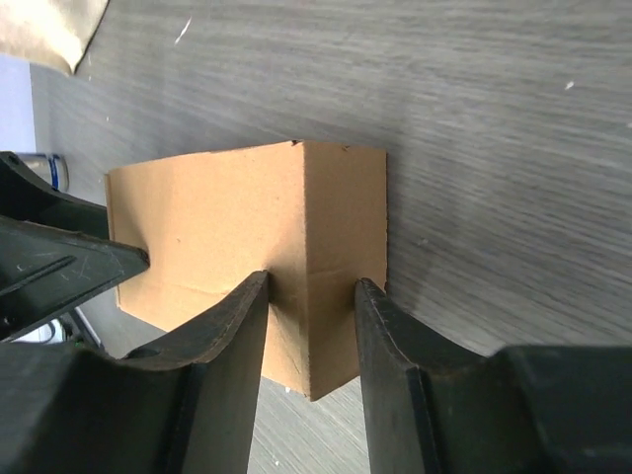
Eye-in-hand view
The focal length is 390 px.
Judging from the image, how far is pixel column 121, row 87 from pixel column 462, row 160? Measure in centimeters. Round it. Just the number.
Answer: 31
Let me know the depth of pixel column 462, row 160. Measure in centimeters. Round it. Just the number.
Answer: 14
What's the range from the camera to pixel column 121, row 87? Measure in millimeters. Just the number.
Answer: 334
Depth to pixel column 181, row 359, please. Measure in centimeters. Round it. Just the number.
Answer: 7
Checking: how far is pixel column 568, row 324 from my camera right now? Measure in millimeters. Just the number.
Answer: 123
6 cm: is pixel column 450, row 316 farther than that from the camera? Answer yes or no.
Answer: yes
